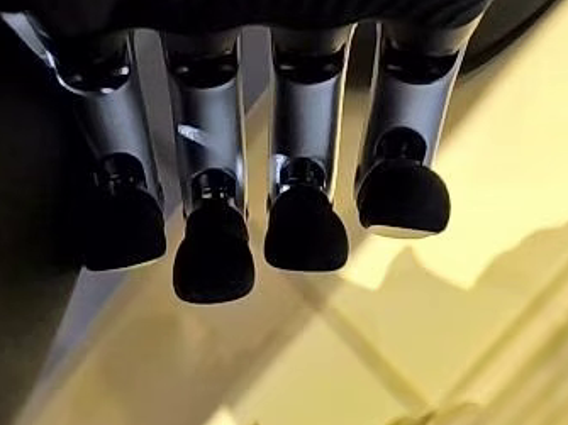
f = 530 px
Is the spot at pixel [543, 395] farther from the camera than the spot at pixel [11, 358]? (yes/no) -> Yes.
Which has more distance from the camera: the spot at pixel [545, 292] or the spot at pixel [22, 285]? -> The spot at pixel [545, 292].
how far the spot at pixel [185, 192] from the spot at pixel [11, 358] -> Around 2.8 inches.
distance camera the spot at pixel [175, 41] -> About 4.2 inches.
Please report the distance between the lens and the spot at pixel [185, 192]. -> Somewhere near 5.3 inches.
From the camera, how far is the spot at pixel [329, 124]? -> Estimated at 5.1 inches.
